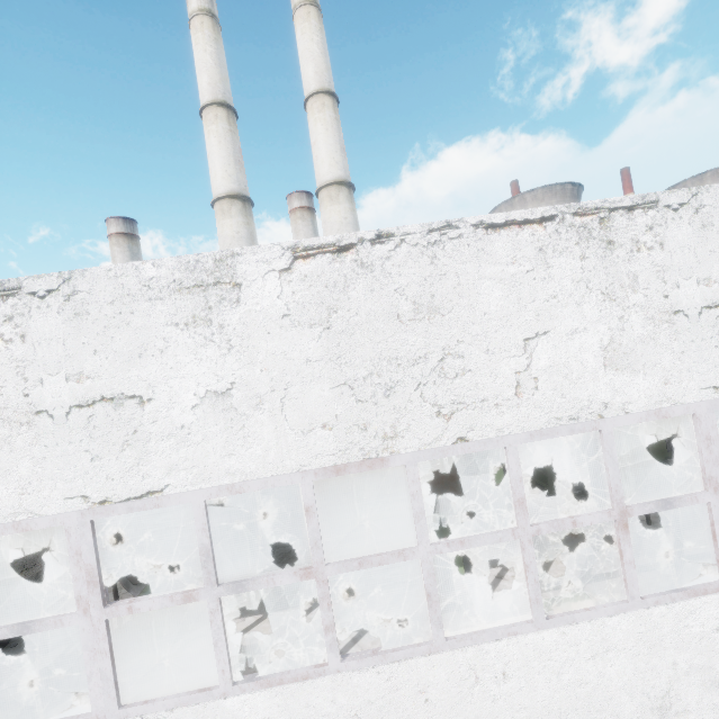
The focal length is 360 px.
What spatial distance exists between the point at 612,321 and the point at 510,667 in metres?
4.55

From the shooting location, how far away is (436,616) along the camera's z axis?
4466 mm

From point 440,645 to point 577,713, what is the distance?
1955mm

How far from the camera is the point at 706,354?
472 centimetres

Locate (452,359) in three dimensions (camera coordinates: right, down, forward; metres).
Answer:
(1.17, 0.00, 4.52)

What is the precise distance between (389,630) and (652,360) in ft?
25.1

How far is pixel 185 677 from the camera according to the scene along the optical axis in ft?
26.2

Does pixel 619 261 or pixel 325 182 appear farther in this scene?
pixel 325 182

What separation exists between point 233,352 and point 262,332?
43cm

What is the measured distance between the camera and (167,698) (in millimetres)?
4278

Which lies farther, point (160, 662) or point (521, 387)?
point (160, 662)

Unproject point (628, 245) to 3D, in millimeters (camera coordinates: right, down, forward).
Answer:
(3503, -1480, 4689)

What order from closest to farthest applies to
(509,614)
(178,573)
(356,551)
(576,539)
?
(509,614) < (178,573) < (576,539) < (356,551)

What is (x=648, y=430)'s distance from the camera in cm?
1314

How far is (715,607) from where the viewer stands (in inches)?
183

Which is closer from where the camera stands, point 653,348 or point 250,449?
point 250,449

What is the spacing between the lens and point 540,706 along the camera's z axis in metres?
4.49

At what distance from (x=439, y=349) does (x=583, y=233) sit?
7.96 feet

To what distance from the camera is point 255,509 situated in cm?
1125

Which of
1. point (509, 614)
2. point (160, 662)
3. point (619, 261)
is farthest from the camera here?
point (160, 662)

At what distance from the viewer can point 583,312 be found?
4634mm

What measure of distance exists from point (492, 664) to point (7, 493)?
6.15m

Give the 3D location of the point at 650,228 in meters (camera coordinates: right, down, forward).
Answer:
(3.82, -1.71, 4.71)
